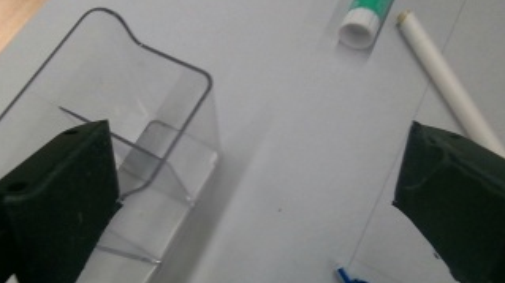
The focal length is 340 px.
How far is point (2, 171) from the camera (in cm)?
23.1
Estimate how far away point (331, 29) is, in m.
0.257
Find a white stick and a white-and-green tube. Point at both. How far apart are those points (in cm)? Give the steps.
White stick: at (437, 68), depth ≈ 23.4 cm
White-and-green tube: at (372, 2), depth ≈ 23.3 cm
Gap in the image plane ≈ 6.4 cm
Depth gap = 23.4 - 23.3 = 0.1 cm
Total distance = sqrt(gap in the image plane^2 + depth gap^2) = sqrt(6.4^2 + 0.1^2) = 6.4 cm
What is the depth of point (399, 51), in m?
0.249
